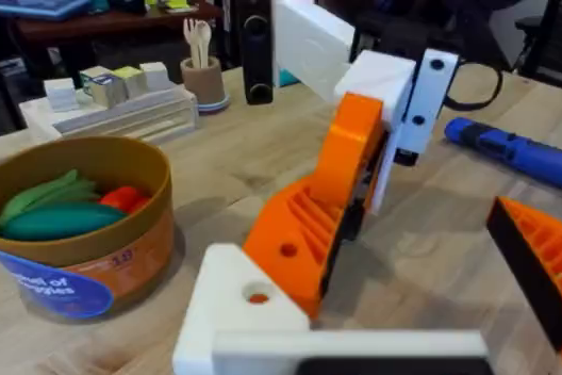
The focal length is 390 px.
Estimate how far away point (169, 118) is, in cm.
53.8
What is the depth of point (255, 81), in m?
0.364
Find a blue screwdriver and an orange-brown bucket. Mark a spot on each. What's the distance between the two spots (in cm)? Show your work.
Blue screwdriver: at (549, 164), depth ≈ 49.6 cm
Orange-brown bucket: at (88, 273), depth ≈ 27.2 cm
Offset in the image plane ≈ 47.3 cm
Depth offset = 49.6 - 27.2 = 22.4 cm
Distance = √(offset in the image plane² + depth offset²) = √(47.3² + 22.4²) = 52.3 cm
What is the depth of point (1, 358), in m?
0.284
